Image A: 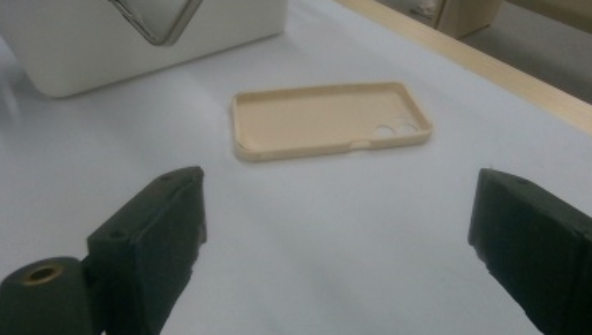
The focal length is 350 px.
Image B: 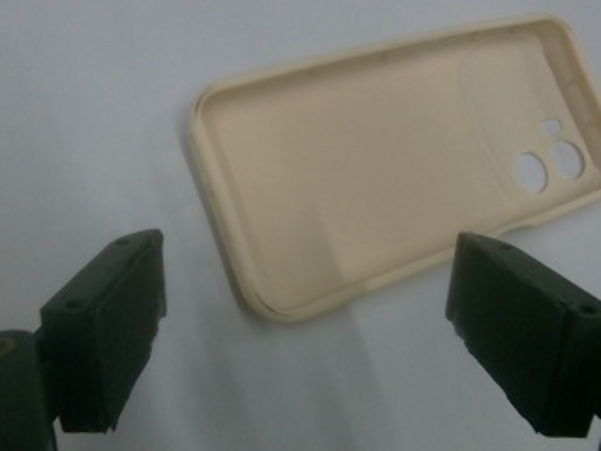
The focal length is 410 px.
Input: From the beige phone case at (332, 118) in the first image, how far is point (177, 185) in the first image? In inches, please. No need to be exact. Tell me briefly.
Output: ~9 inches
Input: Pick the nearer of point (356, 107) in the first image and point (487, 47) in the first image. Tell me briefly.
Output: Pretty sure it's point (356, 107) in the first image.
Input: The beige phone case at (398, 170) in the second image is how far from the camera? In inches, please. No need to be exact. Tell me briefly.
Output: It's roughly 6 inches from the lens.
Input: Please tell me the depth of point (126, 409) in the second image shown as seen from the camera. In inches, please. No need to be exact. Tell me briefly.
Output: It's 5 inches away.
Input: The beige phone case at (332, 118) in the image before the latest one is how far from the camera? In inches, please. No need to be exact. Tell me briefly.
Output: Close to 12 inches.
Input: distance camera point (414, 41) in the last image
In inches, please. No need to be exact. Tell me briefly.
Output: Point (414, 41) in the last image sits about 7 inches away.
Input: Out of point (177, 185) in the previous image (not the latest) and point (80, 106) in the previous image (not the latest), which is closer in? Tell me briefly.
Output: point (177, 185) in the previous image (not the latest)
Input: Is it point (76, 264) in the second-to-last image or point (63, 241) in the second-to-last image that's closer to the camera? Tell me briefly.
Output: The closer one is point (76, 264) in the second-to-last image.
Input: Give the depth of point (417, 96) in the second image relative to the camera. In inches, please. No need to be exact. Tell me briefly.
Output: 7 inches from the camera.
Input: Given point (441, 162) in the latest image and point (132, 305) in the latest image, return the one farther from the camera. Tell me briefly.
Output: point (441, 162) in the latest image
